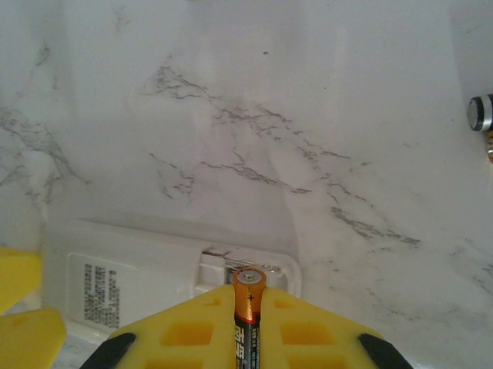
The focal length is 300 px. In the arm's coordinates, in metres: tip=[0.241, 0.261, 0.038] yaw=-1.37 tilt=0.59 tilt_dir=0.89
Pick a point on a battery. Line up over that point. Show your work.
Battery: at (249, 280)
Spot straight below the gripper: (274, 281)
Gap right in the picture ≈ 0.002 m
Gap up in the picture ≈ 0.008 m
Picture right, in the arm's axes = (cos(yaw), sin(yaw)) = (cos(-1.37), sin(-1.37)) = (0.199, -0.980)
Picture up, in the arm's axes = (-sin(yaw), cos(yaw)) = (0.980, 0.199)
Move = gap right · picture right + gap up · picture up = 0.002 · (0.199, -0.980) + 0.008 · (0.980, 0.199) = (0.008, 0.000) m
New position = tip + move = (0.241, 0.261) + (0.008, 0.000) = (0.249, 0.261) m
Length of the move = √(0.008² + 0.000²) = 0.008 m
Lined up before moving (within 0.02 m)? 0.008 < 0.02, so yes
